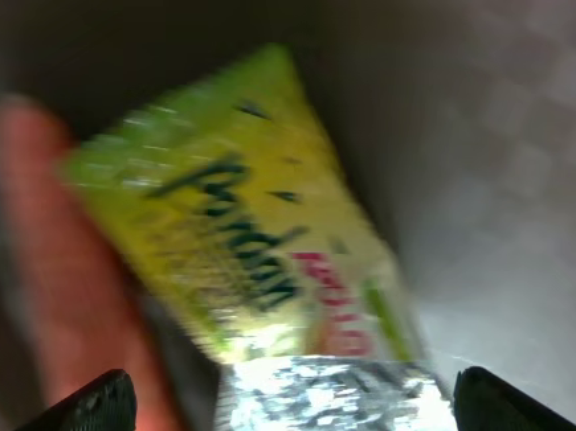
Horizontally, the gripper falls on this side of the wrapper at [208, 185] in the photo: right
Looking at the carrot, you'd find the gripper off to the right in this shot.
Looking at the image, the wrapper is positioned relative to the carrot in this vertical direction: up.
